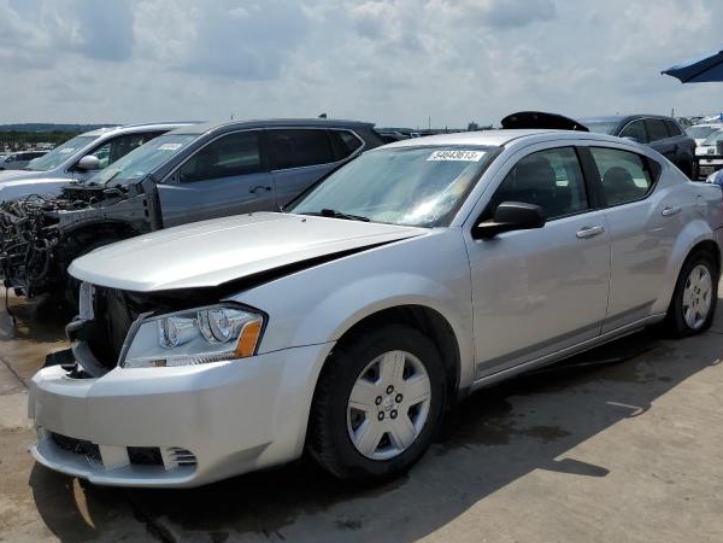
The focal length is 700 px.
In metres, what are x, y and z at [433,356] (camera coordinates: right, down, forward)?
(0.33, 0.40, 3.26)

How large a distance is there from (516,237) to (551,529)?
150 cm

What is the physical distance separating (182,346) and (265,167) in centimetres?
468

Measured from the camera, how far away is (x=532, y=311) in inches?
146

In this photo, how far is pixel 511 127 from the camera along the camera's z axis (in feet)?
20.3

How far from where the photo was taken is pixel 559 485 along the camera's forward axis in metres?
3.11

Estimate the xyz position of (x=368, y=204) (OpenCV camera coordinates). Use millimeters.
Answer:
(37, -374, 3909)

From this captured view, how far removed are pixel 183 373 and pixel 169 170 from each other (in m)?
4.34

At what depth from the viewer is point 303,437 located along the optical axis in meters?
2.87

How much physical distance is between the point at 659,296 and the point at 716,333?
0.94 metres

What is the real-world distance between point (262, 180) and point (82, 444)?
14.6ft

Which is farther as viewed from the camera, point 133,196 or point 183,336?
point 133,196

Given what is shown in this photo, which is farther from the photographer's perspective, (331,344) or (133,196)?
(133,196)

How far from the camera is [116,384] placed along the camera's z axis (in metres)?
2.71

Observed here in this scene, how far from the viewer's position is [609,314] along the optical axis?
14.0 feet

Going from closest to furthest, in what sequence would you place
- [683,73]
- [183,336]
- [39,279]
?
1. [183,336]
2. [39,279]
3. [683,73]

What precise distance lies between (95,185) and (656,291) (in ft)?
17.0

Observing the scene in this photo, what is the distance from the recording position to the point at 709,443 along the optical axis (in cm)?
350

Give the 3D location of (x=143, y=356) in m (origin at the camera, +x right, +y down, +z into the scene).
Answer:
(-0.86, 0.34, 2.76)

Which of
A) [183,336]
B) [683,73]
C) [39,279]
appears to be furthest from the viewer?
[683,73]

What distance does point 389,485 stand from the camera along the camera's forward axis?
3148 millimetres

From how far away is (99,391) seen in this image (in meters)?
2.73
